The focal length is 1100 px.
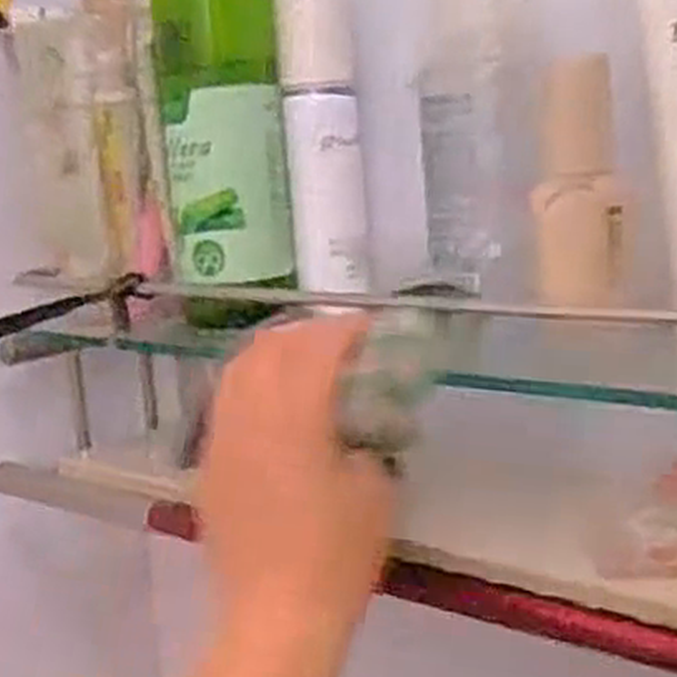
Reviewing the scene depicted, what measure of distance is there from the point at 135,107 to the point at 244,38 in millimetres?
67

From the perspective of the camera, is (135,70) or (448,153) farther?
(135,70)

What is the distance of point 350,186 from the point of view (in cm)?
54.0

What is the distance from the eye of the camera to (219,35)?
0.532 metres

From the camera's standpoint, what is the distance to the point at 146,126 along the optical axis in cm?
55.9

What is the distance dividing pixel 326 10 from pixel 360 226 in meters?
0.102

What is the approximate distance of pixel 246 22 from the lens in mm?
531

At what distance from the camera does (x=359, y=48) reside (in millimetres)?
526

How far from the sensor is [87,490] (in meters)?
0.649

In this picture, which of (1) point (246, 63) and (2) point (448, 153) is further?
(1) point (246, 63)

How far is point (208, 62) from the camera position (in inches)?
21.07

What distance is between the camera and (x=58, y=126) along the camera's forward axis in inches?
21.87

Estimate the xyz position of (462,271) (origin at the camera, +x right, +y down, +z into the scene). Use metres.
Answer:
(0.050, -0.027, 0.445)

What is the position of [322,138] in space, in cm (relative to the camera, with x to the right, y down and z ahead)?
(-0.7, -9.6, 53.4)

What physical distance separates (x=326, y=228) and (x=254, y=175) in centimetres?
4.3

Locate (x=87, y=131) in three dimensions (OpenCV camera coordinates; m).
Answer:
(-0.125, -0.102, 0.554)

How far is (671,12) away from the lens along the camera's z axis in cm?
40.9

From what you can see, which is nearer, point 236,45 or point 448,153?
point 448,153

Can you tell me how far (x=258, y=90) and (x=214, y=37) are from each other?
36 mm

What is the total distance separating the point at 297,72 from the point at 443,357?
0.195 m

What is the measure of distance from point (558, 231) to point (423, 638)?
1.055ft
